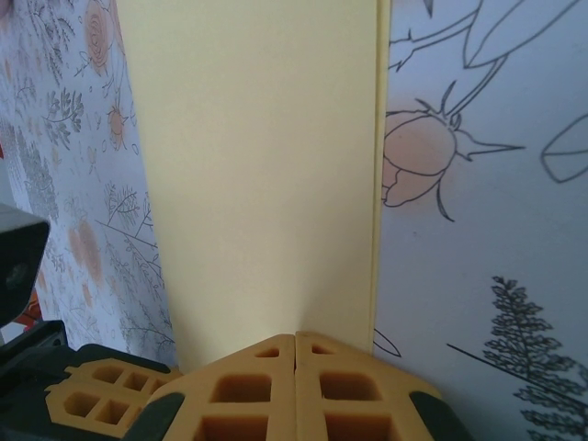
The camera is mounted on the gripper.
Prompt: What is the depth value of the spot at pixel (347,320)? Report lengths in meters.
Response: 0.080 meters

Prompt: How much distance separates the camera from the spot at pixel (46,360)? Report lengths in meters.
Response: 0.143 meters

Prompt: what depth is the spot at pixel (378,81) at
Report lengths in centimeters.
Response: 6.3 centimeters

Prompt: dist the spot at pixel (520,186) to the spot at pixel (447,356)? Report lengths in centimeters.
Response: 3.3 centimeters

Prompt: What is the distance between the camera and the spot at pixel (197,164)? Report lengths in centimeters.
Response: 11.1 centimeters

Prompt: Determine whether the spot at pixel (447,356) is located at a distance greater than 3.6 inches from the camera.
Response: No

